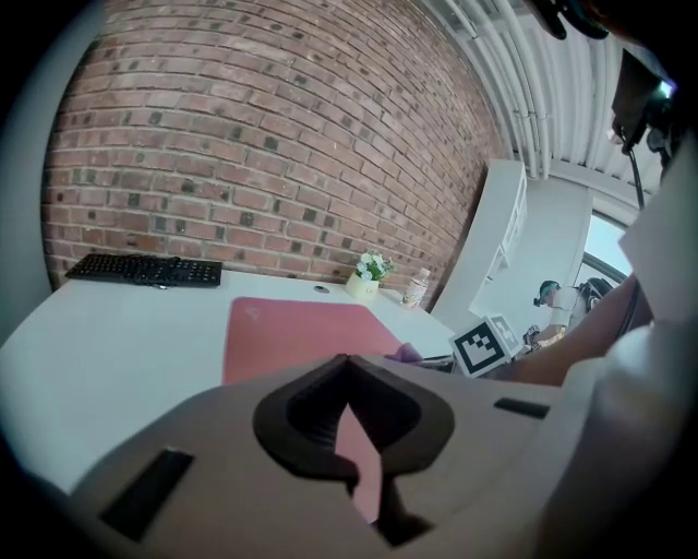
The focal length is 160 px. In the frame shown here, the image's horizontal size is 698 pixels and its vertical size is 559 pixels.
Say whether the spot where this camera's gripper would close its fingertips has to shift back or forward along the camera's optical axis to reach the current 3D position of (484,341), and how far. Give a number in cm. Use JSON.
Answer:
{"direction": "forward", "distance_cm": 5.7}

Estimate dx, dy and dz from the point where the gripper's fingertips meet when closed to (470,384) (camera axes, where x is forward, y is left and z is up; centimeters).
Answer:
(-5.1, -5.0, 0.2)

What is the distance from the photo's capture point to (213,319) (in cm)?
26.4

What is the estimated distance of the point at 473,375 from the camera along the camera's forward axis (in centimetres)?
16.1

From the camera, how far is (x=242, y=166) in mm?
367

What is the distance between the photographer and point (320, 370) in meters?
0.085

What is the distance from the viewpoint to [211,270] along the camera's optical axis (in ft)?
1.200

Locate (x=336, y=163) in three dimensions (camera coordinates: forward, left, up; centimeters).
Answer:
(49.4, 3.6, 38.5)

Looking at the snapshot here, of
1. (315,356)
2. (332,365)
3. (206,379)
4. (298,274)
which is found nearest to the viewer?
(332,365)

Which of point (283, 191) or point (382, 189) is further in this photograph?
point (382, 189)

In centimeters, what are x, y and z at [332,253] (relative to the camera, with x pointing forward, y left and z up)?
(64.4, 6.0, 9.0)

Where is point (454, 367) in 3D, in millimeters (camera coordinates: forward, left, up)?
(187, -148, -126)

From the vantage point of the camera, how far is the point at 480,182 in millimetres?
1017

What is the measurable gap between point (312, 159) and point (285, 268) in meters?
0.377

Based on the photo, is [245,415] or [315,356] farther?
[315,356]

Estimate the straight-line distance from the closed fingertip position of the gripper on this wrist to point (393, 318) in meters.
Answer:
0.472

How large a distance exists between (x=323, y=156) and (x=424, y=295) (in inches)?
44.83

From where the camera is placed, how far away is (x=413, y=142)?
0.593 m

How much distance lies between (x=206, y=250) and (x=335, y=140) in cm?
54.0

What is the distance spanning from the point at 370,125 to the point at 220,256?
2.262 feet

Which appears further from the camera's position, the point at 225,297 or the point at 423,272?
the point at 423,272

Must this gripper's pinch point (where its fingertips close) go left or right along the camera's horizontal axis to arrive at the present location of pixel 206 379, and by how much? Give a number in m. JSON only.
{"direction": "left", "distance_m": 0.200}

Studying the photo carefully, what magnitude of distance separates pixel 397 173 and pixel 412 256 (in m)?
0.465

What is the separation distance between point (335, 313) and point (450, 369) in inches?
12.38

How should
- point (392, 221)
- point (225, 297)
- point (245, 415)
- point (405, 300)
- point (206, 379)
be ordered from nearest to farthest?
point (245, 415) < point (206, 379) < point (225, 297) < point (405, 300) < point (392, 221)

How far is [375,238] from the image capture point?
0.721 m

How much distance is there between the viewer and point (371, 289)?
0.615 m
